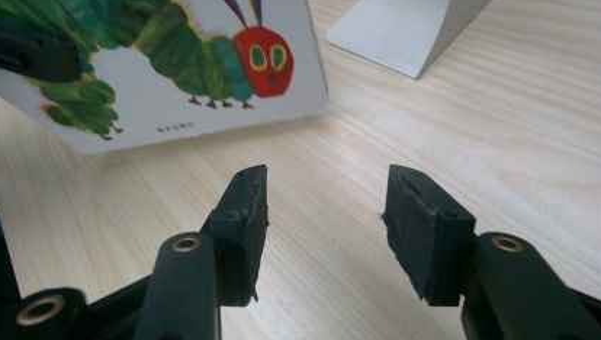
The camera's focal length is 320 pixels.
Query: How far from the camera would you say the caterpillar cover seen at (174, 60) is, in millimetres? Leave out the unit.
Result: 159
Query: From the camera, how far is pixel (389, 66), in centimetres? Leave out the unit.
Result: 20.8
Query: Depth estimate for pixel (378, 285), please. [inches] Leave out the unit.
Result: 5.8
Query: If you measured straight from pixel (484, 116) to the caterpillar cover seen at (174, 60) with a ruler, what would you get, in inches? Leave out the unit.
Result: 6.6
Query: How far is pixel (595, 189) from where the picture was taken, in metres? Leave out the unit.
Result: 0.142
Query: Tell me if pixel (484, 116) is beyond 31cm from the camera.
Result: no
